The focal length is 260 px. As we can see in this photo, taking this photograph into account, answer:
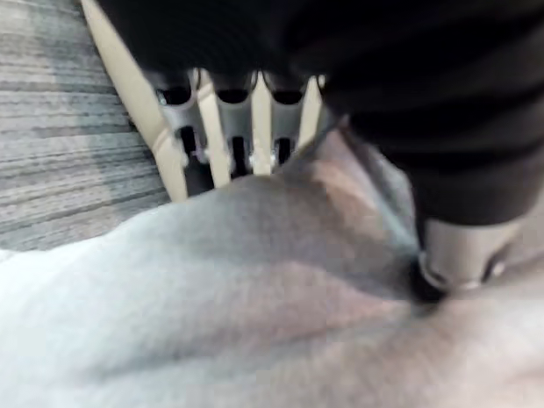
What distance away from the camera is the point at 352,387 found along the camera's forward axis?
7.1cm

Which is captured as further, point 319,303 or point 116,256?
point 116,256

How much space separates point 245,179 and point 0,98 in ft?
2.593

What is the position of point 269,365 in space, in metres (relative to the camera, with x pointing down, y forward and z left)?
(0.045, 0.073, 0.001)

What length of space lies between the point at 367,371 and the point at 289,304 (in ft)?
0.093

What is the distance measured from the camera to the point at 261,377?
0.072 metres

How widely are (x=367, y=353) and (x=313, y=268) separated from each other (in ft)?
0.097

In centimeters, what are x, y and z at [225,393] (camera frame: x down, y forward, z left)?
(5.9, 8.0, 1.5)

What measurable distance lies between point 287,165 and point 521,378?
0.317 feet

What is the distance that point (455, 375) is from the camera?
0.215 feet

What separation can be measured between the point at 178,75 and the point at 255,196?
4.8 centimetres

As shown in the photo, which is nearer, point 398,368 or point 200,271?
point 398,368

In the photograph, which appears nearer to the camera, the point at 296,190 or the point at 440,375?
the point at 440,375

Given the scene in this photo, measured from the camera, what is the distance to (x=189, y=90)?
3.96 inches

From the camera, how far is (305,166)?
0.107 metres

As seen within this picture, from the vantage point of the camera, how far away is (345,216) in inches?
3.81

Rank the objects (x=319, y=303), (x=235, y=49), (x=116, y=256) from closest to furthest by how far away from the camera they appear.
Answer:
(x=235, y=49)
(x=319, y=303)
(x=116, y=256)

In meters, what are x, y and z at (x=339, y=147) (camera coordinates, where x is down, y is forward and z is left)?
(-0.022, 0.103, -0.026)

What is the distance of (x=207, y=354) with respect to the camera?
80 millimetres

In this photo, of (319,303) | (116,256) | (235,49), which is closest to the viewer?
(235,49)

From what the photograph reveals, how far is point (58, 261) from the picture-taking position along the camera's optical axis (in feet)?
0.370

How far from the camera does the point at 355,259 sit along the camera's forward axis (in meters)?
0.090
